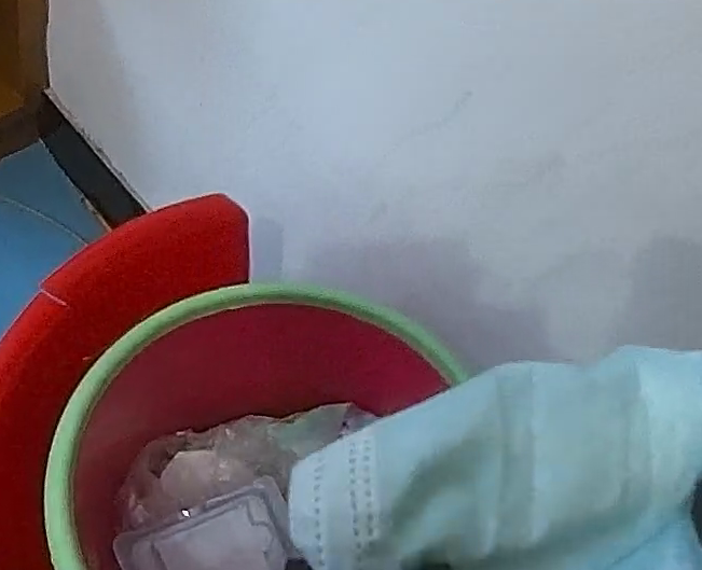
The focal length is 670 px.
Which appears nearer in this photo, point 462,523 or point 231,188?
point 462,523

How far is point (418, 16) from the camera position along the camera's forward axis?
1.223ft

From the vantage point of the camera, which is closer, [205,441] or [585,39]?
[585,39]

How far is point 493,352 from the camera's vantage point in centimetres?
49.0

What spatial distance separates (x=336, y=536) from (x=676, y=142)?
11.06 inches

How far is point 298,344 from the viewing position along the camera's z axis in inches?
16.58

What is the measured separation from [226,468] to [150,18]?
1.338 ft

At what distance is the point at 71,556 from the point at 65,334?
118 millimetres

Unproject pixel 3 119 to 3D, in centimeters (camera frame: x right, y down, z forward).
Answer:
(-46.4, -24.4, 79.3)

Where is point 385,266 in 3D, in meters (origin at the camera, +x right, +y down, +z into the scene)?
(0.027, -0.015, 0.528)

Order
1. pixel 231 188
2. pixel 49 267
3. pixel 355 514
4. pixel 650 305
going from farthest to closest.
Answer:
pixel 49 267
pixel 231 188
pixel 650 305
pixel 355 514

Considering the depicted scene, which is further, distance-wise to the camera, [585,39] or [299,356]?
[299,356]

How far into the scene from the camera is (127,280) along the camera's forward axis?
0.359m

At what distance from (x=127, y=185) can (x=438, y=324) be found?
46.1 cm

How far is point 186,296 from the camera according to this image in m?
0.392

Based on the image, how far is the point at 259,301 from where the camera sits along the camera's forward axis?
0.385m

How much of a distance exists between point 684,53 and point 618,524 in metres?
0.248

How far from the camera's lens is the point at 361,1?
0.395 metres

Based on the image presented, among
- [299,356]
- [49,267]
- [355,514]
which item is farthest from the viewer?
[49,267]

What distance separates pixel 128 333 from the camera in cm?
34.6

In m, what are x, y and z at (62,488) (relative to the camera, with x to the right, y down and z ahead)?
(-0.141, 0.094, 0.288)

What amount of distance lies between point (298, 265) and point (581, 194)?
12.31 inches

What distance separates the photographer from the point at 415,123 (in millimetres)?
424
